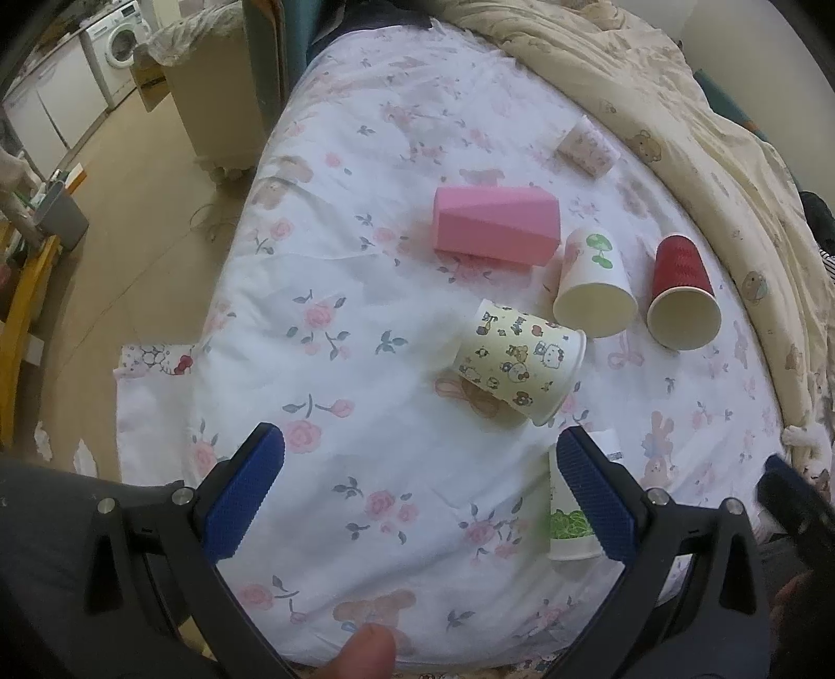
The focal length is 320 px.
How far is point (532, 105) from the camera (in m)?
0.384
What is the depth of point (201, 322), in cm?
66.0
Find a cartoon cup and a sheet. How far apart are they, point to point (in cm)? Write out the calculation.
Cartoon cup: pixel (520, 356), depth ≈ 17.8 cm
Sheet: pixel (404, 512), depth ≈ 17.7 cm
Difference across the image ≈ 11.8 cm
Depth difference = 17.8 - 17.7 = 0.1 cm
Straight-line distance = sqrt(difference across the image^2 + depth difference^2) = sqrt(11.8^2 + 0.1^2) = 11.8 cm
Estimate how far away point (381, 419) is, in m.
0.198
